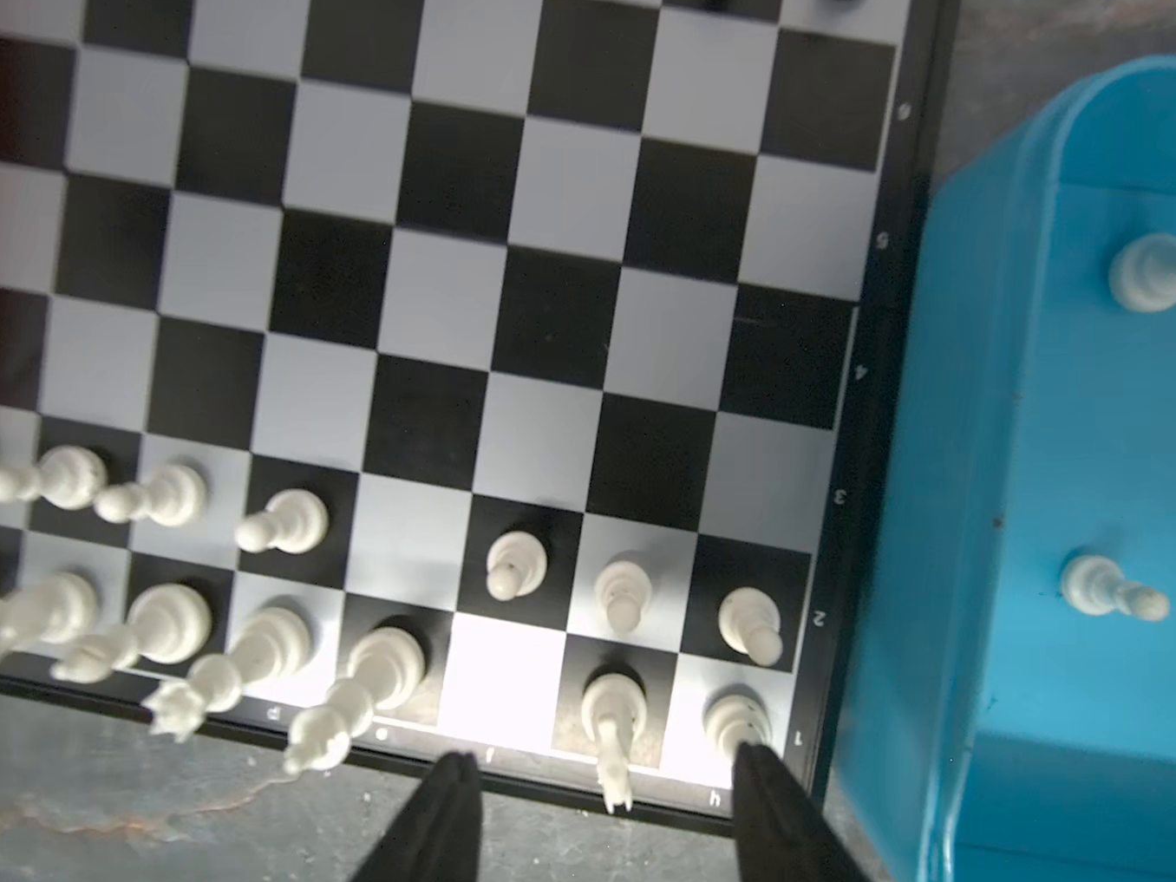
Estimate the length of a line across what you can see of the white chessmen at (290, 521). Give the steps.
Physical size ≈ 2.2 cm
Edges: (242, 521), (328, 521)
Size in the image = 328 - 242 = 86 px
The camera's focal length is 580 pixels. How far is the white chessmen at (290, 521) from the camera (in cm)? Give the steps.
Distance from the camera = focal length × physical size / size in the image = 580 × 2.2 / 86 = 14.8 cm
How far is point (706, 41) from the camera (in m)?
0.155
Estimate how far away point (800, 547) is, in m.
0.158
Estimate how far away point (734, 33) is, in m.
0.154
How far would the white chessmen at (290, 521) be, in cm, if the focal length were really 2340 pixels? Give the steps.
Distance from the camera = focal length × physical size / size in the image = 2340 × 2.2 / 86 = 59.9 cm
